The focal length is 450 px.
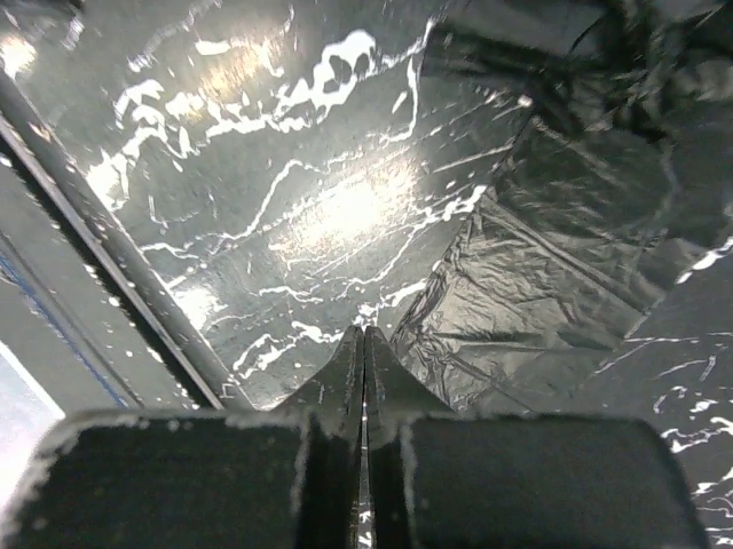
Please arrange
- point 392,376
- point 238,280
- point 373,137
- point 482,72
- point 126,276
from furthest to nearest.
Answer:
1. point 126,276
2. point 238,280
3. point 373,137
4. point 482,72
5. point 392,376

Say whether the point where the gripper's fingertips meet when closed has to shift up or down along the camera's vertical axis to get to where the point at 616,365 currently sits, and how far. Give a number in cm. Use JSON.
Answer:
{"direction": "down", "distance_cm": 3.3}

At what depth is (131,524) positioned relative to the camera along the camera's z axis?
0.097 ft

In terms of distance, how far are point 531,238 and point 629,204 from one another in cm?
5.2

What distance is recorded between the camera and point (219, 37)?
9.57 inches

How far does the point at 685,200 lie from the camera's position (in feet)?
0.756

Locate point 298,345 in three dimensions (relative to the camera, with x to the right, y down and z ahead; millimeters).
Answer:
(-50, 46, 309)

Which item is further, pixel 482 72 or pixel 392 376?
pixel 482 72

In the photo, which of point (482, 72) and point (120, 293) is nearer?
point (482, 72)

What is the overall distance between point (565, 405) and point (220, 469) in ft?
0.977

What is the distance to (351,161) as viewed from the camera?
0.255 metres

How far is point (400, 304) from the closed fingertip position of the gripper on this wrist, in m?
0.135

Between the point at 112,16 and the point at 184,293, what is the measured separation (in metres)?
0.170

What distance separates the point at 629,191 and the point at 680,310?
7.8 cm

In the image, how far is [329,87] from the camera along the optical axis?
0.242m

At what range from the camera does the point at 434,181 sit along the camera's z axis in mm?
250

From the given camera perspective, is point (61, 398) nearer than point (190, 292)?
No

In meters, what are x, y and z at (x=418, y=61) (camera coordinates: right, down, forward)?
(0.024, -0.112, 0.229)

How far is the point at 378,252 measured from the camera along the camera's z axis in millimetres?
272

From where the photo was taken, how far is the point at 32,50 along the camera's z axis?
0.872 ft

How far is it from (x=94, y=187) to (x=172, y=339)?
0.391ft

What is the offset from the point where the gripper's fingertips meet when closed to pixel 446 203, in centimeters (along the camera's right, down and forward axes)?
(4.4, -6.3, 10.5)

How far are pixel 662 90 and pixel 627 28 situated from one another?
0.110ft

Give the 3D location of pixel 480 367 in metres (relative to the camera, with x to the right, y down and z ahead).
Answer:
(0.071, 0.057, 0.289)

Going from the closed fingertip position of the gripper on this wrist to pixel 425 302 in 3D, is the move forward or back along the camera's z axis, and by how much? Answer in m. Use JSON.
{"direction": "forward", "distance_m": 0.130}

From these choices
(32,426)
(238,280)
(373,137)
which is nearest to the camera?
(373,137)

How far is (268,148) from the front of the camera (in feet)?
0.856
